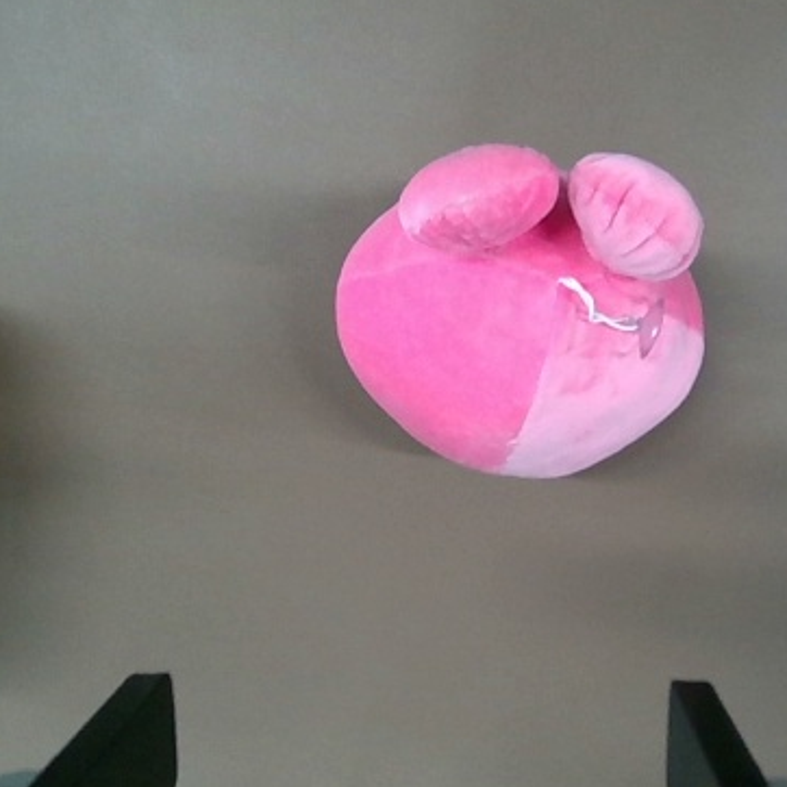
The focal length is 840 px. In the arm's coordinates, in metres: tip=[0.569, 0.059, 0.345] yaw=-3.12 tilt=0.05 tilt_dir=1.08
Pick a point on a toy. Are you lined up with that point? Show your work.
Toy: pixel (520, 309)
Going straight down, the gripper lands at: (470, 442)
Offset right in the image ≈ 0.023 m
Offset up in the image ≈ 0.064 m
Image right, in the arm's axes = (cos(yaw), sin(yaw)) = (cos(-3.12), sin(-3.12)) = (-1.000, -0.022)
Image up, in the arm's axes = (-sin(yaw), cos(yaw)) = (0.022, -1.000)
Move = offset right × image right + offset up × image up = 0.023 × (-1.000, -0.022) + 0.064 × (0.022, -1.000) = (-0.022, -0.065) m
Goal = tip + move = (0.569, 0.059) + (-0.022, -0.065) = (0.547, -0.006) m
Length of the move = √((-0.022)² + (-0.065)²) = 0.069 m
Lined up (within 0.02 m)? 0.069 ≥ 0.02, so no
